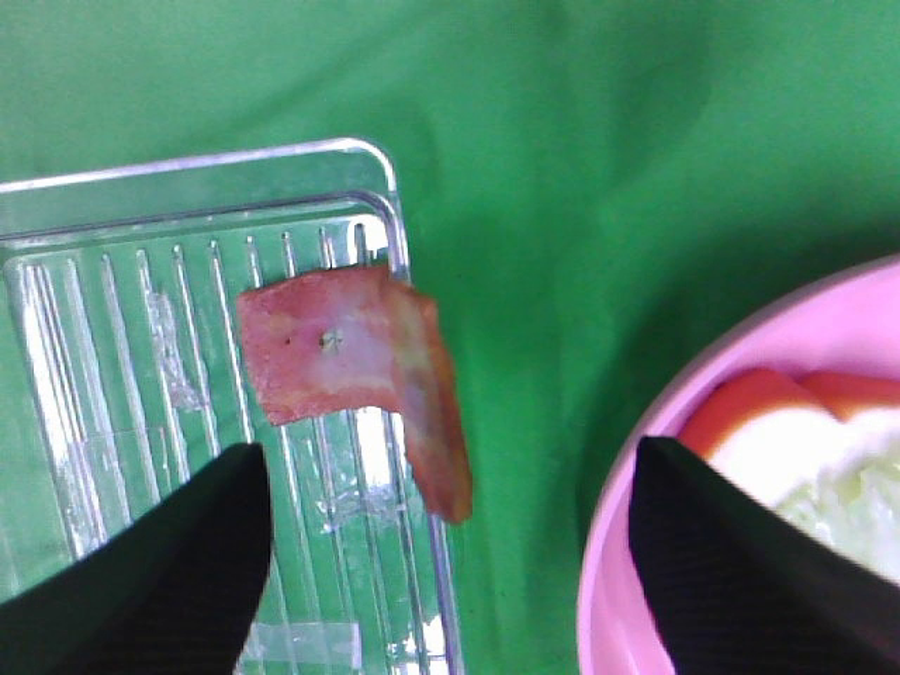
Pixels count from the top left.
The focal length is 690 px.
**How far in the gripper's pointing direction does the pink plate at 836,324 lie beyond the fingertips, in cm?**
Around 7.2 cm forward.

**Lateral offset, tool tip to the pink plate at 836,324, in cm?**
My estimate is 10.6 cm to the right.

